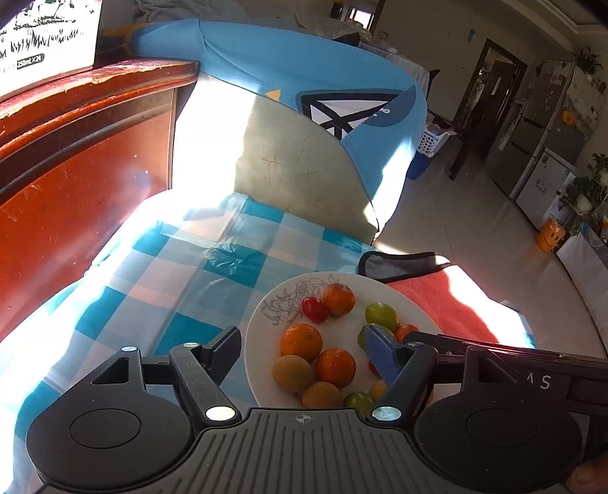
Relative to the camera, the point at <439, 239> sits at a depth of 120 centimetres.
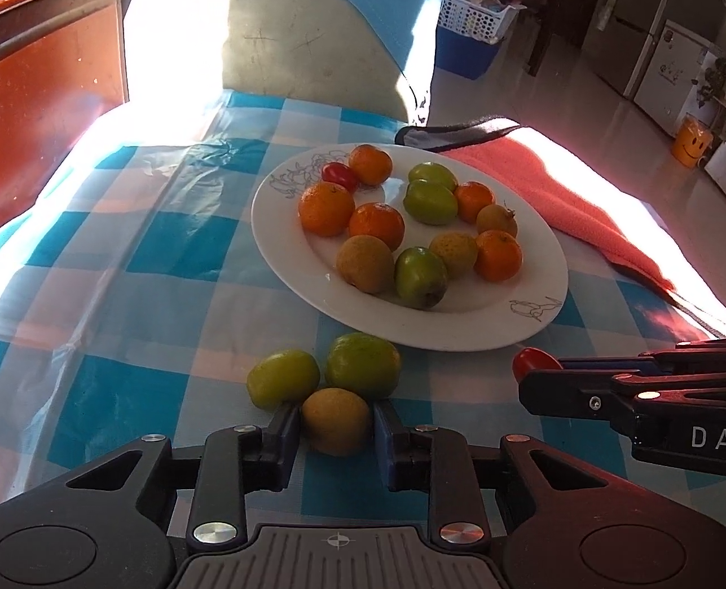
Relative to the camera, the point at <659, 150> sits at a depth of 179 centimetres.
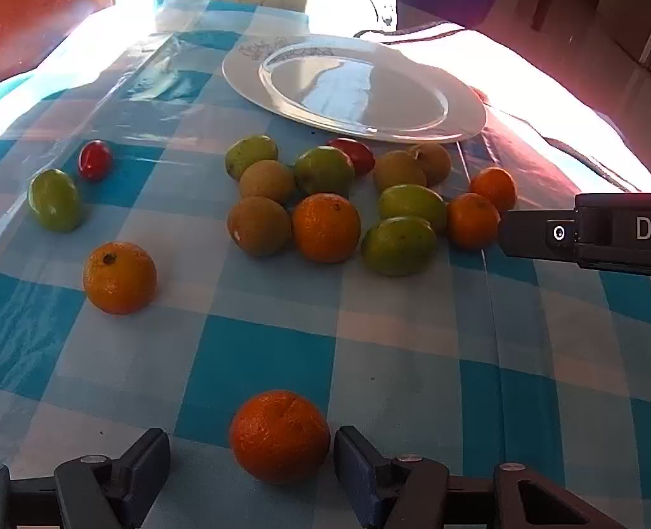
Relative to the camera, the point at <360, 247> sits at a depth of 23 centimetres.
